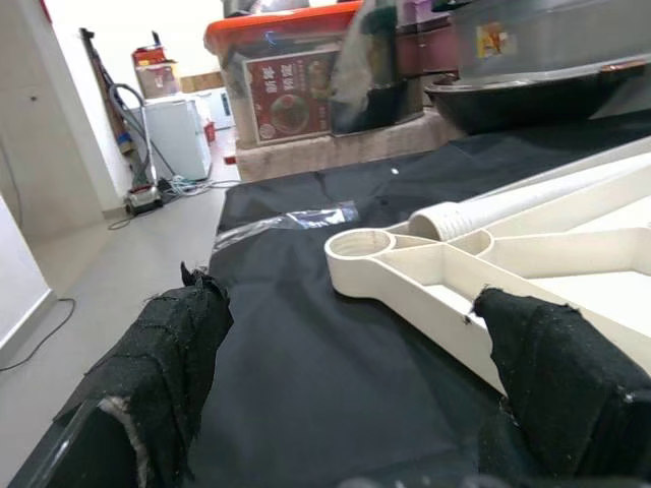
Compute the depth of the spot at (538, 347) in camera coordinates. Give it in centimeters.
7.9 cm
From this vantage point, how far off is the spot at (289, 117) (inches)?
37.0 in
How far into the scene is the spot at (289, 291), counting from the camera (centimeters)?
32.4 cm
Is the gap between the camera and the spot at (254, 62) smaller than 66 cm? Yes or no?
No
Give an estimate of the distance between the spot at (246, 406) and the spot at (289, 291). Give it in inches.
4.6 in
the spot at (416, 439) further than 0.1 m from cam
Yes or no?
Yes
